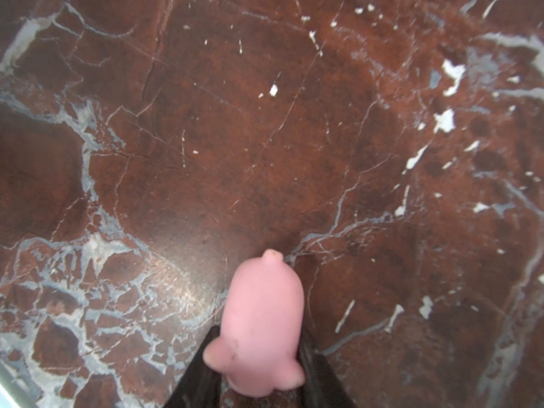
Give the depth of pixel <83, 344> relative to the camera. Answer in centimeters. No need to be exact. Close to 10 centimeters.
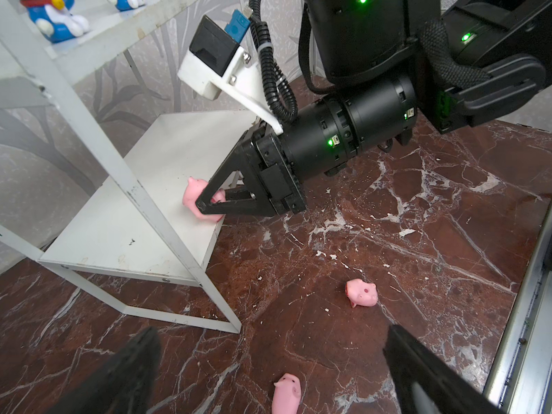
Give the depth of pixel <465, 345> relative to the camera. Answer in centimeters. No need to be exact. Close to 29 centimeters.
